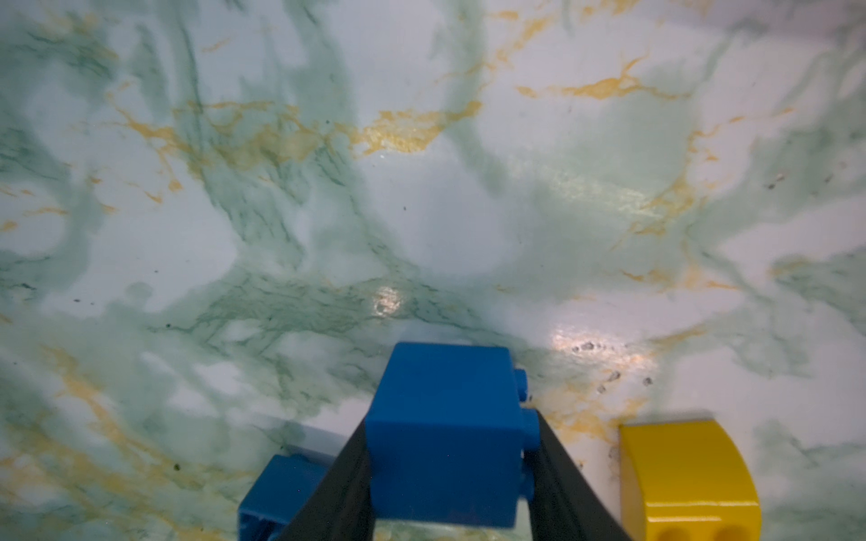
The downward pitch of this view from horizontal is 69 deg.
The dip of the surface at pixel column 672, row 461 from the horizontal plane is 56 deg.
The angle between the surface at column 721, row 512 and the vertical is 76 deg.
